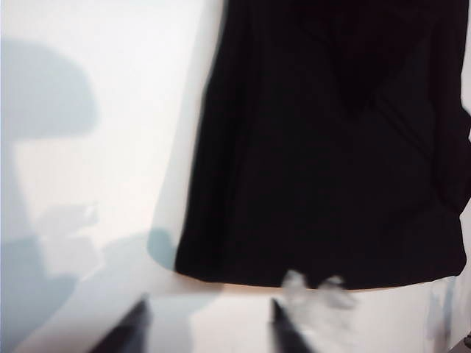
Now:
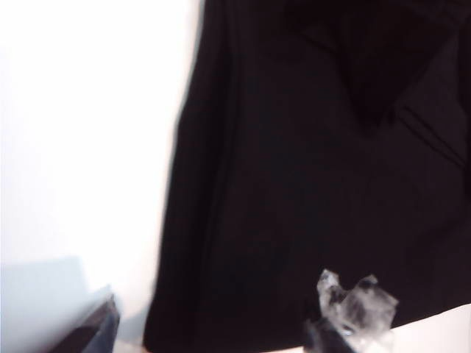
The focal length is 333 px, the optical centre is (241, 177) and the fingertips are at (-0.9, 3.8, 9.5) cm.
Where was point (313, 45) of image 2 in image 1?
[312, 38]
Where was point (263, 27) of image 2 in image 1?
[273, 19]
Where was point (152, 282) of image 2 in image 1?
[181, 220]
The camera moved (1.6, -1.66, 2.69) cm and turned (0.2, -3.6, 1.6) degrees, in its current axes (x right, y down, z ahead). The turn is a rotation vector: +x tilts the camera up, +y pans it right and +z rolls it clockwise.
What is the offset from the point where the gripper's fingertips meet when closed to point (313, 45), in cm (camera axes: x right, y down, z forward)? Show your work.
Same point in image 1: (312, 38)
Lens distortion: small
Without the rotation = (312, 38) rotated by (-0.2, 3.6, -1.6) degrees = (330, 35)
Disparity in x = 330 - 313 = 17 px
Pixels from centre = 330 - 241 = 89 px
Depth = (focal length * move right - pixels from centre * move ahead) / disparity = (333 * 1.6 - 89 * 2.69) / 17 = (532.8 - 239.41) / 17 = 293.39 / 17 = 17.3 cm
Right of the camera = (x - centre x) * depth / focal length = (313 - 241) * 17.3 / 333 = 3.7 cm
Down from the camera = (y - centre y) * depth / focal length = (45 - 177) * 17.3 / 333 = -6.9 cm
Offset = (right, down, depth) - fingertips = (3.7, -6.9, 17.3) - (-0.9, 3.8, 9.5) = (4.6, -10.7, 7.8) cm
Would the fingertips close on that exact spot? no
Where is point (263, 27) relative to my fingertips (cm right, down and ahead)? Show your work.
Same point in image 1: (273, 19)
Lens distortion: small
Without the rotation = (273, 19) rotated by (-0.2, 3.6, -1.6) degrees = (290, 18)
Disparity in x = 290 - 263 = 27 px
Pixels from centre = 290 - 241 = 49 px
Depth = (focal length * move right - pixels from centre * move ahead) / disparity = (333 * 1.6 - 49 * 2.69) / 27 = (532.8 - 131.81) / 27 = 400.99 / 27 = 14.9 cm
Right of the camera = (x - centre x) * depth / focal length = (263 - 241) * 14.9 / 333 = 1.0 cm
Down from the camera = (y - centre y) * depth / focal length = (27 - 177) * 14.9 / 333 = -6.7 cm
Offset = (right, down, depth) - fingertips = (1.0, -6.7, 14.9) - (-0.9, 3.8, 9.5) = (1.9, -10.5, 5.4) cm
Would the fingertips close on that exact spot? no
